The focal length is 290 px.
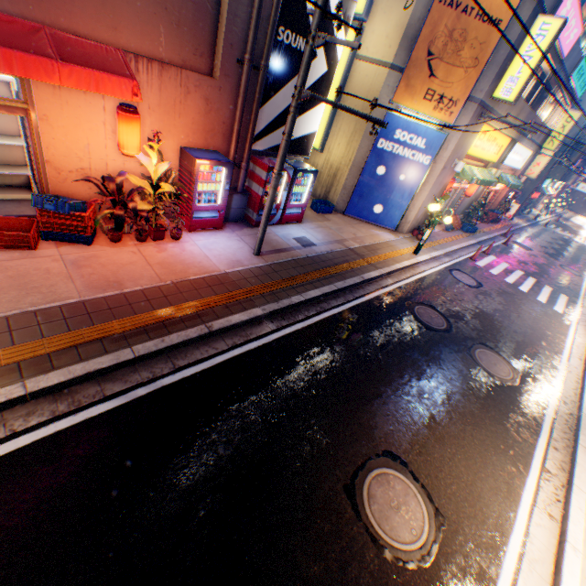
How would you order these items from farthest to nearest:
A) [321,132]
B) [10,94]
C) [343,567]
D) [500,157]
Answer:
[500,157]
[321,132]
[10,94]
[343,567]

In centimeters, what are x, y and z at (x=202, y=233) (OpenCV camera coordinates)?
(-268, -175, 870)

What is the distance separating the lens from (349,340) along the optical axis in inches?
283

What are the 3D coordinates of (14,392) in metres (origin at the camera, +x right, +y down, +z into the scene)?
(-3.73, 1.33, 3.92)

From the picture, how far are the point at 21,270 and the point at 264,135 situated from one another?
699 centimetres

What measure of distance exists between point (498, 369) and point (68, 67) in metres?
11.6

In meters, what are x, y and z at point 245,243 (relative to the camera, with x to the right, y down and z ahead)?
(-1.46, -1.54, 9.05)

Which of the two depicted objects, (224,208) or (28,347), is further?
(224,208)

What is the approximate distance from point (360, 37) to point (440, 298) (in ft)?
34.0

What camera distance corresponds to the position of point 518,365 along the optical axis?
8570mm

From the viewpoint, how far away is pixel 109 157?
686cm

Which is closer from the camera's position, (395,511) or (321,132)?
(395,511)

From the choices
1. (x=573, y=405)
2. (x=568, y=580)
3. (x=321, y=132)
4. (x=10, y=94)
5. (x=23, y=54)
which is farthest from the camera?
(x=321, y=132)

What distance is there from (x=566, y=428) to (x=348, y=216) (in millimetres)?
10651

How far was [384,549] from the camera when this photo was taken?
3.95 m

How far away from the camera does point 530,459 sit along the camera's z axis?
5.95 m

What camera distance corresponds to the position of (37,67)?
467 cm

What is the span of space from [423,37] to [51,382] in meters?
14.2

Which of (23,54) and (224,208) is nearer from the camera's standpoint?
(23,54)

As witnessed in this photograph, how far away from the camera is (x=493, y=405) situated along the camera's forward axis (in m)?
6.90

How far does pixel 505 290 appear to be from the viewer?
519 inches

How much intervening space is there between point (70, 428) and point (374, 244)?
11.2m

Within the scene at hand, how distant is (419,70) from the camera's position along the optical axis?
10.7m
